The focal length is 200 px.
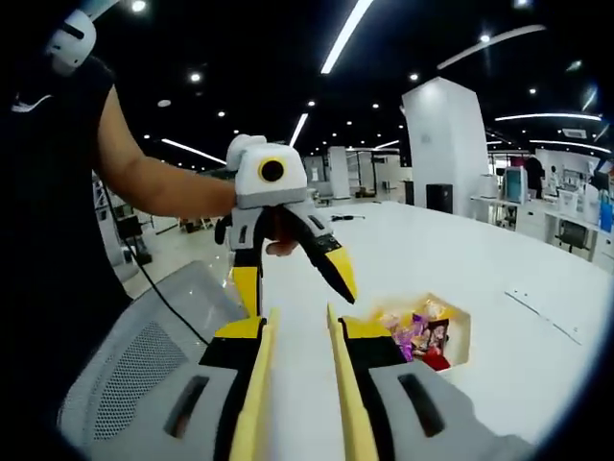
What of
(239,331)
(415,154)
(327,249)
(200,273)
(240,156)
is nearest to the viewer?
(239,331)

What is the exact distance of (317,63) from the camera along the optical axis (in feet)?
7.171

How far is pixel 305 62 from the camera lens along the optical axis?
2155mm

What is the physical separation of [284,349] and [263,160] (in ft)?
0.955

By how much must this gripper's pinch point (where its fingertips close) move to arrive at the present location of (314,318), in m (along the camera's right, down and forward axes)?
(0.008, 0.118, 0.252)

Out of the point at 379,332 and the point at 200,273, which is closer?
the point at 379,332

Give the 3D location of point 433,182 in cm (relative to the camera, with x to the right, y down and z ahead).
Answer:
(201.2, -75.8, 265.3)

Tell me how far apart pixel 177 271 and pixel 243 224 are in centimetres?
20.0

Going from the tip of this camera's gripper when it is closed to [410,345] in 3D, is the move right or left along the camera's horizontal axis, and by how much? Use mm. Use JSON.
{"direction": "right", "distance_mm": 134}

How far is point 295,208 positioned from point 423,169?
133.94 inches

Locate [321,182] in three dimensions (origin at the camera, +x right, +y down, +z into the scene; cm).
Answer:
(51.9, -144.7, 593.8)

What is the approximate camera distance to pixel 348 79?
2614 mm

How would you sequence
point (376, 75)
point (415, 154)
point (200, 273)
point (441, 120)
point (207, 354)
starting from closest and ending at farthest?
point (207, 354) → point (200, 273) → point (441, 120) → point (376, 75) → point (415, 154)

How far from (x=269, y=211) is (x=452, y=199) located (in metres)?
2.968

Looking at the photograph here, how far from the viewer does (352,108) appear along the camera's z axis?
3.829 meters

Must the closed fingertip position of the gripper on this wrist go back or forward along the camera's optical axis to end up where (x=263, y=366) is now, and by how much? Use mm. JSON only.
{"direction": "back", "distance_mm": 65}

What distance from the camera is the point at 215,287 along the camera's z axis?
0.372 meters

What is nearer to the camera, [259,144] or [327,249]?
[327,249]

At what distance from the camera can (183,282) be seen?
0.988ft

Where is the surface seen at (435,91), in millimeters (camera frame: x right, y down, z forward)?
(1958, -2094, 2019)

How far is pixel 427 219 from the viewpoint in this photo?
1.035m

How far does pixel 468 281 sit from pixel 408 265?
0.651 ft

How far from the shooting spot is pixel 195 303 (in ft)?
0.991

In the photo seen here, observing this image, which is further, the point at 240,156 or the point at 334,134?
the point at 334,134

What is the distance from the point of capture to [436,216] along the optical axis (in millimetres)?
1089

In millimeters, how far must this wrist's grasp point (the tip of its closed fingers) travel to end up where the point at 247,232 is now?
110

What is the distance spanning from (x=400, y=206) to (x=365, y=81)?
2563mm
